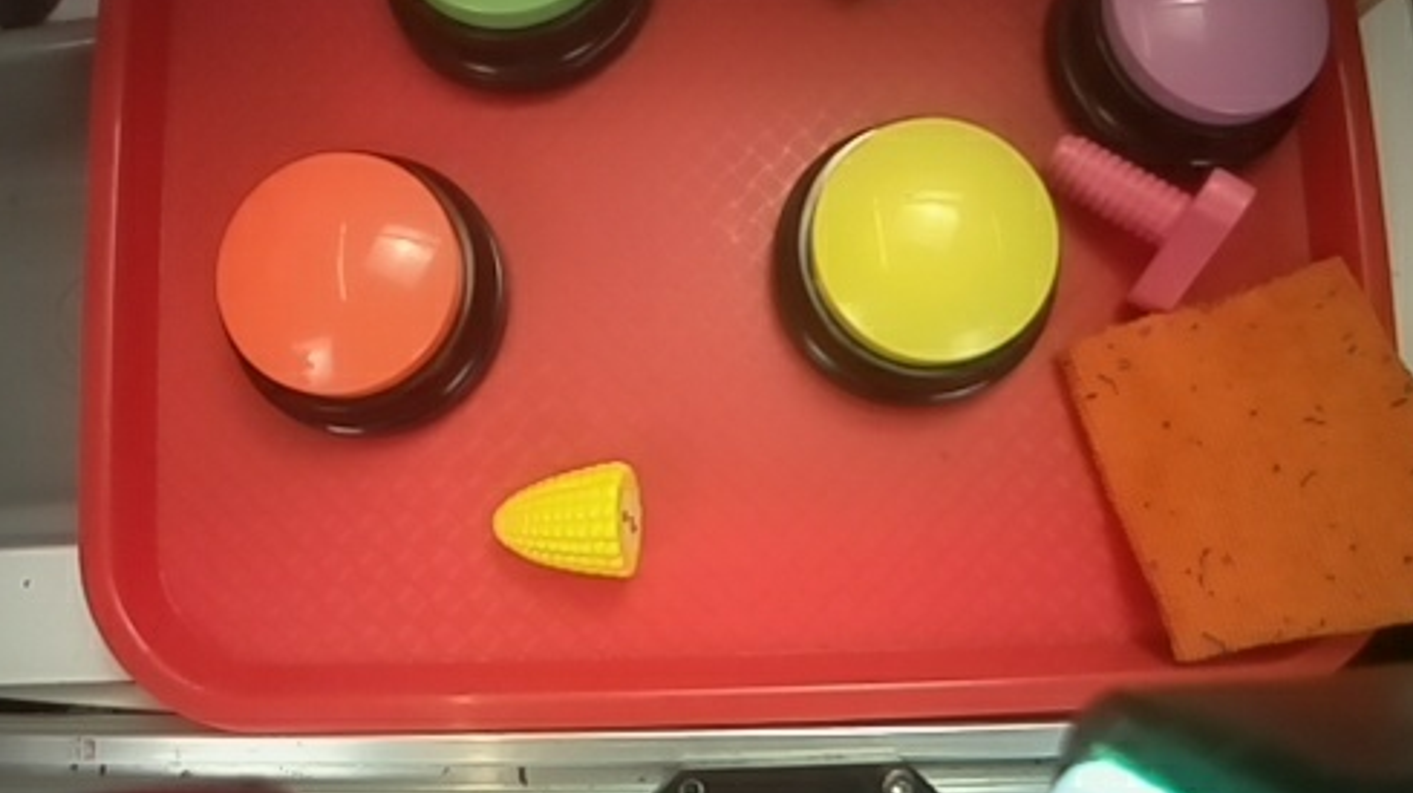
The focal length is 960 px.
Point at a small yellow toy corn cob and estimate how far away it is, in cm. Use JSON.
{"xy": [569, 517], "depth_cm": 27.3}
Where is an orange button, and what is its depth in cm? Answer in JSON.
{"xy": [353, 281], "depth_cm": 26.6}
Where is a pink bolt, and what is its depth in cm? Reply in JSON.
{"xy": [1157, 214], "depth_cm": 30.3}
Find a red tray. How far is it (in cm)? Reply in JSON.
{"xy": [154, 373], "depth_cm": 30.1}
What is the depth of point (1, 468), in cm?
30.1
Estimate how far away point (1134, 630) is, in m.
0.308
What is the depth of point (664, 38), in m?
0.316
